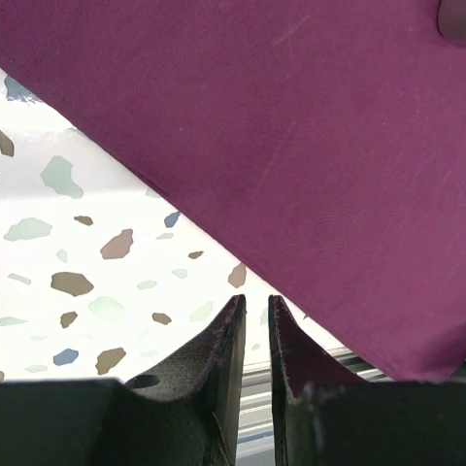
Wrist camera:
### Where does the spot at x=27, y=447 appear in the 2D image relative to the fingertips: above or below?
In the 2D image, the spot at x=27, y=447 is below the fingertips.

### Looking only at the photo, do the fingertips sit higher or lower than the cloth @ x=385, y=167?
In the photo, the fingertips appear lower than the cloth @ x=385, y=167.

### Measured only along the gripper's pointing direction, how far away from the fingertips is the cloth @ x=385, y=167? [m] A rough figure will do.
I'd say 0.10 metres.

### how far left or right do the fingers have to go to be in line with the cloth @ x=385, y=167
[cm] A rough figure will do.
My estimate is 7 centimetres to the right.

